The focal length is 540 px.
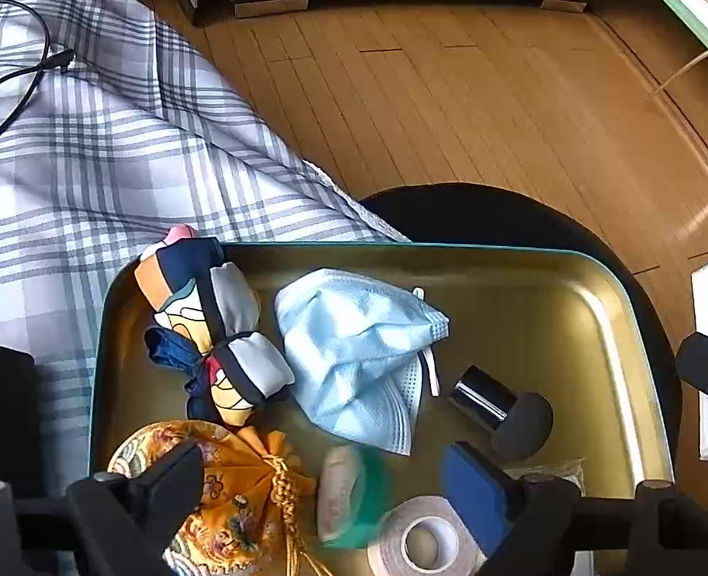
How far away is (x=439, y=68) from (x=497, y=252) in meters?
0.822

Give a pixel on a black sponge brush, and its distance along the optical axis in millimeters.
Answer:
(505, 412), 264 millimeters

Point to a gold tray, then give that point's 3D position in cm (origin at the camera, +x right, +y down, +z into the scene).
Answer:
(570, 292), at (13.9, 0.2, 32.9)

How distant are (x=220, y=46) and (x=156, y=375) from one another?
87.4cm

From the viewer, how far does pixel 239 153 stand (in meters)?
0.406

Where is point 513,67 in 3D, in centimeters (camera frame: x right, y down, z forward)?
(34.2, -47.4, 106.0)

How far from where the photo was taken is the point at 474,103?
0.976m

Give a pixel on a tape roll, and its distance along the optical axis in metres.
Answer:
[421,545], 0.228 metres

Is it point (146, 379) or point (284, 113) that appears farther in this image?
point (284, 113)

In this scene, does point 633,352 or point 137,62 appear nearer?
point 633,352

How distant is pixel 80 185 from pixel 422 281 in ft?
0.739

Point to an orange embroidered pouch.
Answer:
(229, 508)

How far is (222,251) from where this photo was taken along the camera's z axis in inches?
10.27

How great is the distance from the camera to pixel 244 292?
0.843 feet

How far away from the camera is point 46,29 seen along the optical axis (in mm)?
363

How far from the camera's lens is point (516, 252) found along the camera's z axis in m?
0.310

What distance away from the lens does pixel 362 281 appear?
274mm

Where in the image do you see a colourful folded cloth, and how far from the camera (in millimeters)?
(208, 320), 241 millimeters

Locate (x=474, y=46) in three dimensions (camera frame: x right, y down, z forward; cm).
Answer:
(26.3, -52.3, 107.0)

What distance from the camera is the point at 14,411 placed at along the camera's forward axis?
0.212 m

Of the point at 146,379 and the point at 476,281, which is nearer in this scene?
the point at 146,379

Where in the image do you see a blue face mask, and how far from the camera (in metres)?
(352, 349), 0.258 metres

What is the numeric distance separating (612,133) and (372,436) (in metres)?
1.018
